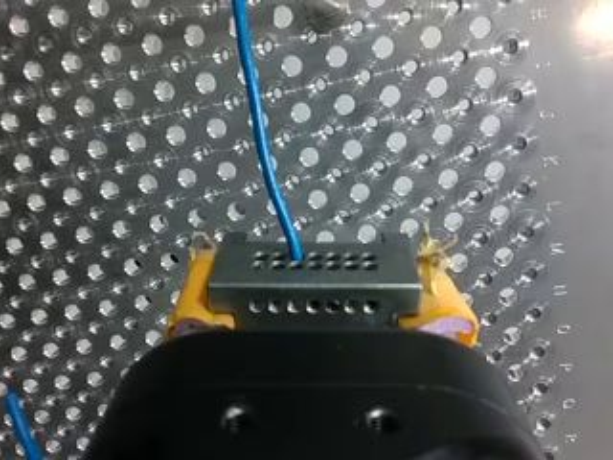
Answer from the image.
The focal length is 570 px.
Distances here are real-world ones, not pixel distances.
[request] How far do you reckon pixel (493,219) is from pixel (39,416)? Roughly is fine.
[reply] 27 centimetres
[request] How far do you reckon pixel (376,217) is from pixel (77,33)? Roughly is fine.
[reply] 16 centimetres
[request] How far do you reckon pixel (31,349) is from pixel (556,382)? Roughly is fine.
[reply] 27 centimetres
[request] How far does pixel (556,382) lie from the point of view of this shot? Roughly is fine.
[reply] 28 centimetres
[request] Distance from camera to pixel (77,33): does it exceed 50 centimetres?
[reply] nope
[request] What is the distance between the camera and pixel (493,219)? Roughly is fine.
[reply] 26 centimetres
